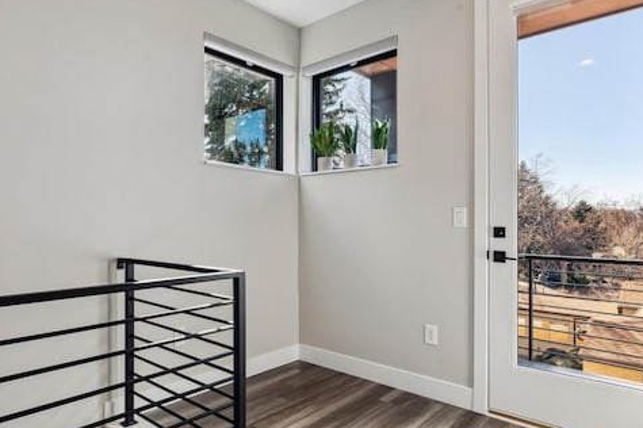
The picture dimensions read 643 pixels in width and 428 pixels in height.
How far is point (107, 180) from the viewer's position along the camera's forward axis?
7.22ft

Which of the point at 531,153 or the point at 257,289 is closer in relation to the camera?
the point at 531,153

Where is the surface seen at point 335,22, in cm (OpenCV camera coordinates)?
(9, -139, 320)

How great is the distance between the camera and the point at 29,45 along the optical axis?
1939 millimetres

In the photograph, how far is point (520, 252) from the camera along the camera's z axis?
233 cm

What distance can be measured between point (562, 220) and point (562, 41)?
2.97 feet

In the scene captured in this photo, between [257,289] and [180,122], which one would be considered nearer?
[180,122]

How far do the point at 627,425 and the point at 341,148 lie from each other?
89.2 inches

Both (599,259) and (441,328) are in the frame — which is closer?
(599,259)

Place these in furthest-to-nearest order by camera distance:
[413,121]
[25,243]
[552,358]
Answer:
[413,121]
[552,358]
[25,243]

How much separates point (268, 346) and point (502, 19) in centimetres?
250

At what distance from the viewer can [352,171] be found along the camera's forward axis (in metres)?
3.04

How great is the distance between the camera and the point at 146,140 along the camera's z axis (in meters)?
2.38

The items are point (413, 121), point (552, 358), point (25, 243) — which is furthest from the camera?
point (413, 121)

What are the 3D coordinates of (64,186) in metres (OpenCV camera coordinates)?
(-1.24, -0.13, 2.03)

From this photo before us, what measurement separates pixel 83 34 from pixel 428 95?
6.37 feet

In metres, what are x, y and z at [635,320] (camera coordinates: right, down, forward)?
(1.43, 0.49, 2.03)

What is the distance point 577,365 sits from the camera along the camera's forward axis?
7.09 ft

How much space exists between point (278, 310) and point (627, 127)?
2.32 meters

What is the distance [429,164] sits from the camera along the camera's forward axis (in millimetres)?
2696

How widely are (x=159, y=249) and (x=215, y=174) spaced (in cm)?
62

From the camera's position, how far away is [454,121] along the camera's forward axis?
102 inches

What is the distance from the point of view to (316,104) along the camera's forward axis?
3435 millimetres
